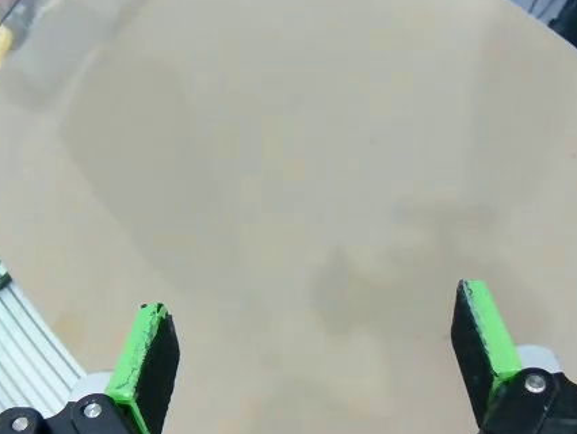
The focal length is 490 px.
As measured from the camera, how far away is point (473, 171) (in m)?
0.335

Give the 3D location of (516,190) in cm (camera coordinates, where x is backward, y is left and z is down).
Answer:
(-32.4, -16.1, -1.7)

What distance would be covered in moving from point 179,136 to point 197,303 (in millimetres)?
138

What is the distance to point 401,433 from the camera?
0.323 m

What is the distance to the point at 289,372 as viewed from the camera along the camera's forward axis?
13.82 inches

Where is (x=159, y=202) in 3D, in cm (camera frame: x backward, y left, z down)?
(-39.8, 10.6, -1.1)

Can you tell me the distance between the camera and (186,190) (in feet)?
1.289

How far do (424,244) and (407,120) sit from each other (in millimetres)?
92

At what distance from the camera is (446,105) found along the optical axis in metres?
0.346

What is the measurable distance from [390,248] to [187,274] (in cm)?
15.8

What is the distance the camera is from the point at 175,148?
1.314 ft

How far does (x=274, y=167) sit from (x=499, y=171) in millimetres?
167

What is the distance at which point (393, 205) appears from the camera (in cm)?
34.8

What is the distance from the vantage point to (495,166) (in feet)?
1.085

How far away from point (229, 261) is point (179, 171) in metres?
0.086

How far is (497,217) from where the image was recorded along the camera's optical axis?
0.326 meters

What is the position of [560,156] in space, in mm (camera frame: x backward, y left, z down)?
(-318, -196, -41)

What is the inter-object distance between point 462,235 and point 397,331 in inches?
3.17
